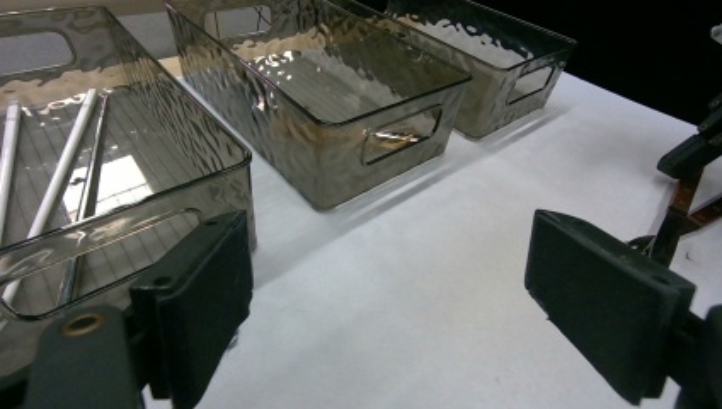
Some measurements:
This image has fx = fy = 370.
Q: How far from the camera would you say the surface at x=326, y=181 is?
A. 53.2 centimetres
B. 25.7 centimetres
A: B. 25.7 centimetres
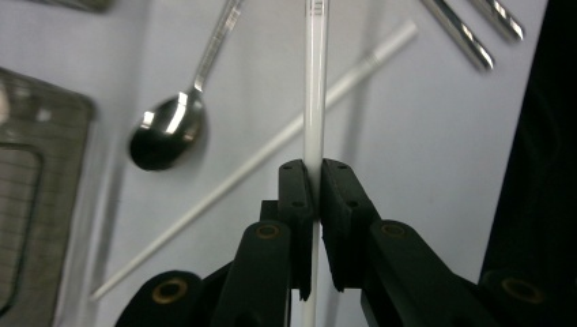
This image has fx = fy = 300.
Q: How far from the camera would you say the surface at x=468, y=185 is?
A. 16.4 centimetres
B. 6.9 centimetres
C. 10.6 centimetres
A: A. 16.4 centimetres
